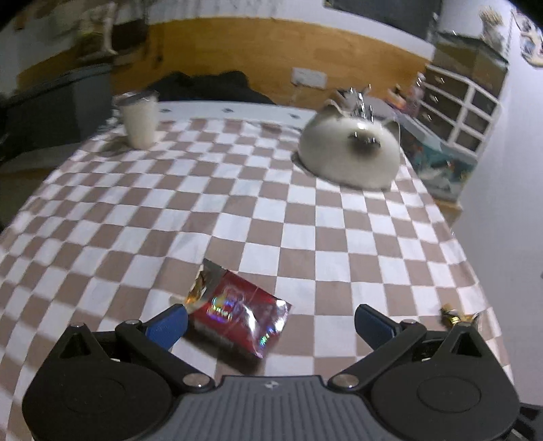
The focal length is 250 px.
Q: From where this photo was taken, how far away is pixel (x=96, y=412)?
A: 3.9 cm
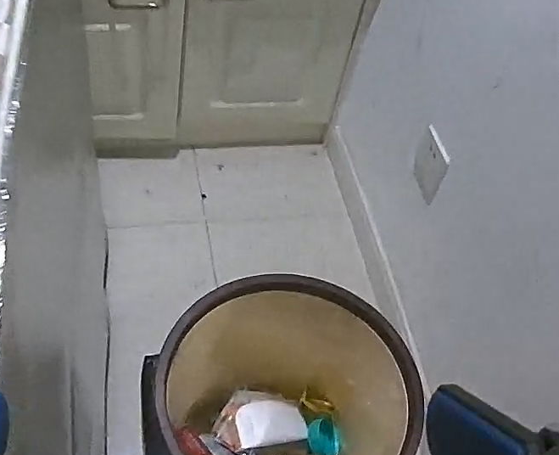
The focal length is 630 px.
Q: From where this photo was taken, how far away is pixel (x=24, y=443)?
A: 29.7 cm
